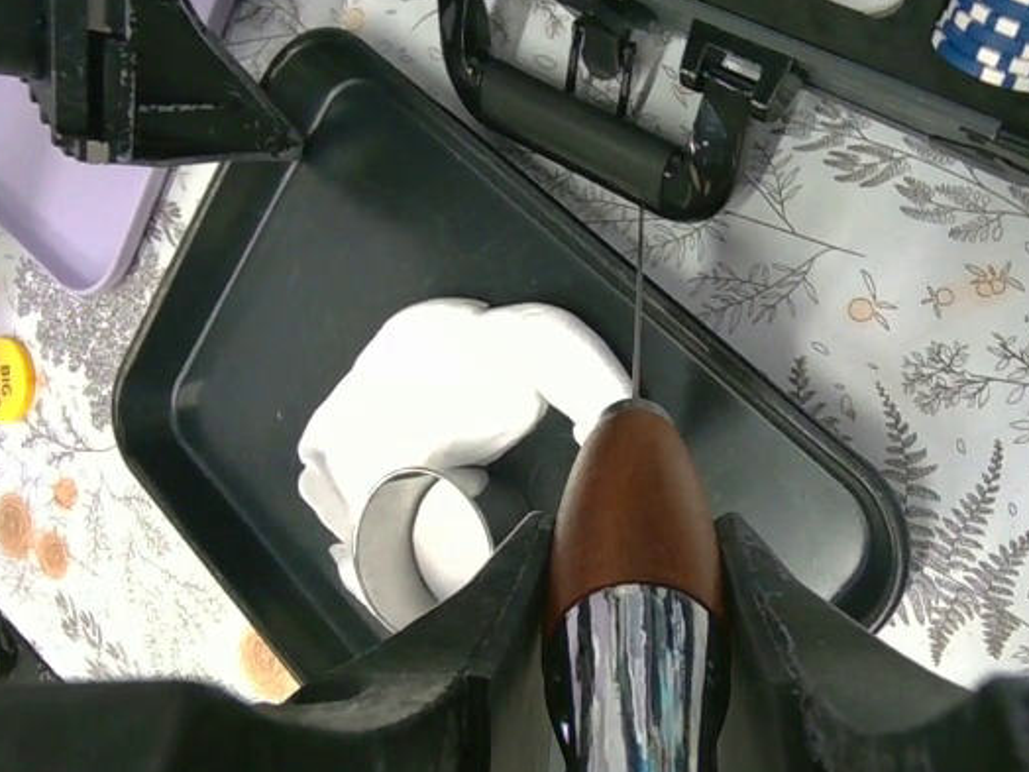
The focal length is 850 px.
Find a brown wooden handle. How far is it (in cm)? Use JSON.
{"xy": [635, 519], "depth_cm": 12.2}
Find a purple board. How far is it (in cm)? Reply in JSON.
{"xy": [67, 205], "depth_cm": 46.5}
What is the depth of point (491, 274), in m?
0.35
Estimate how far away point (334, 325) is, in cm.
39.3
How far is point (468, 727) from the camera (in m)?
0.07
